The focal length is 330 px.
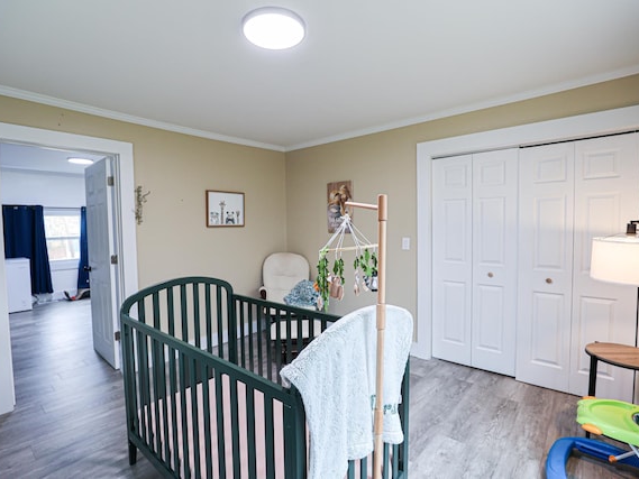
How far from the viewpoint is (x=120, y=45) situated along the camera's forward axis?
1767 mm

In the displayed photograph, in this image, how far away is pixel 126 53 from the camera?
185 centimetres

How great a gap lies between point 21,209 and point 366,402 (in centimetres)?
699

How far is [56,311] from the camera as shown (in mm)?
5215

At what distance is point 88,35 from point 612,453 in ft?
11.8

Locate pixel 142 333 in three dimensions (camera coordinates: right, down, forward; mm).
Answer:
(-920, 488, 1671)

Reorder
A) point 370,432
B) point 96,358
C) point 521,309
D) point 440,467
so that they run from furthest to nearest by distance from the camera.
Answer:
point 96,358 → point 521,309 → point 440,467 → point 370,432

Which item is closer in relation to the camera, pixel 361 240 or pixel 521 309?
pixel 521 309

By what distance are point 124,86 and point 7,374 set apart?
2.27 meters

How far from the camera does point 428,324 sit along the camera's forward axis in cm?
324

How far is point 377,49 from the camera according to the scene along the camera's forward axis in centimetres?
189

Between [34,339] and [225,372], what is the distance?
413 cm

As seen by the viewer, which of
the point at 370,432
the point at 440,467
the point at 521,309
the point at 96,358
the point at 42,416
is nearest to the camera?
the point at 370,432

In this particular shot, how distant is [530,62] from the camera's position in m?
2.10

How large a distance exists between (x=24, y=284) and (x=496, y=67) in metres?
6.96

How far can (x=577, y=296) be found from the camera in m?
2.55

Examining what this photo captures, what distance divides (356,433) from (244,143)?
344 cm

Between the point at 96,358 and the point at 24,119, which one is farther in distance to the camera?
the point at 96,358

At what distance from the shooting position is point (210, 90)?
2.39 metres

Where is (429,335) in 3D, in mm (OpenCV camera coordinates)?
(1074, 945, 3257)

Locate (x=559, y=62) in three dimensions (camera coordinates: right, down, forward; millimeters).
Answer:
(1508, -1116, 2118)

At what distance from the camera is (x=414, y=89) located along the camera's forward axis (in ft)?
8.11

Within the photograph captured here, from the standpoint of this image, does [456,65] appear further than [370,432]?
Yes
